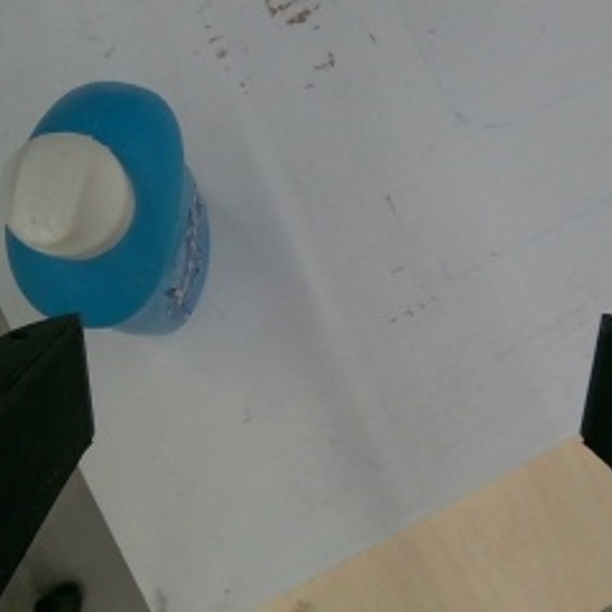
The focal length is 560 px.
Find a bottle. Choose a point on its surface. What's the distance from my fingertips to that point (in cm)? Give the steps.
Where the fingertips would meet: at (328, 337), depth ≈ 11.2 cm
Bottle: at (116, 218), depth ≈ 14.7 cm
Forward = object depth − fingertip depth = 14.7 − 11.2 = 3.5 cm
Right of the fingertips ≈ -5.3 cm
Down from the fingertips ≈ -3.0 cm
Distance = √(forward² + right² + down²) = √(3.5² + (-5.3)² + (-3.0)²) = 7.0 cm
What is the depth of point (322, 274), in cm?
34.0
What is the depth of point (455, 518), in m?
0.34
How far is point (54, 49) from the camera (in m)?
0.33
